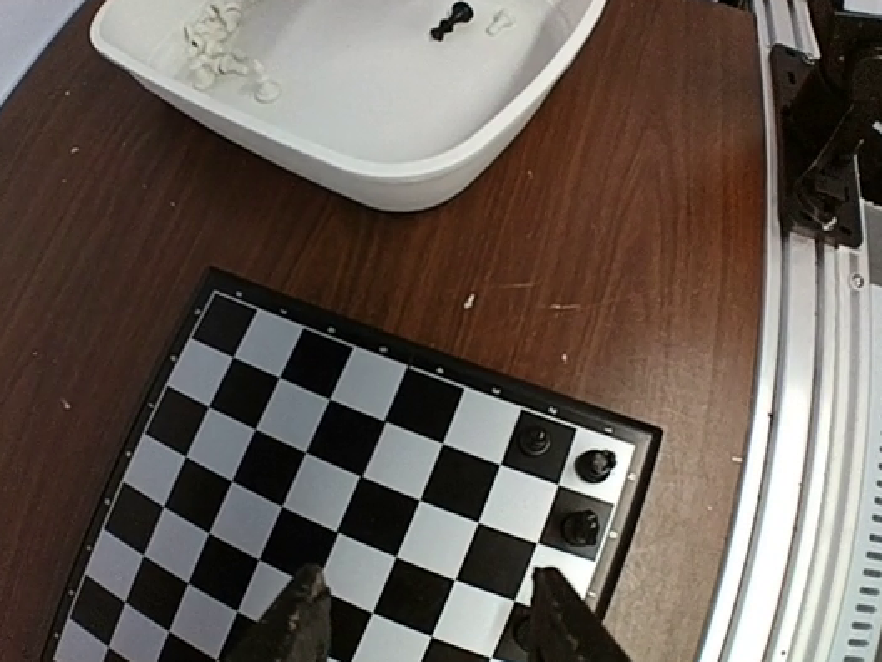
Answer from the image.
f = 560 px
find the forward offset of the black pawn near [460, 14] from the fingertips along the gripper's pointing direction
0.405 m

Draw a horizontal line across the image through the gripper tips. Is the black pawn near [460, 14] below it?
no

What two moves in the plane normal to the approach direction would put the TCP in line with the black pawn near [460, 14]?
right: 0.023 m / up: 0.128 m

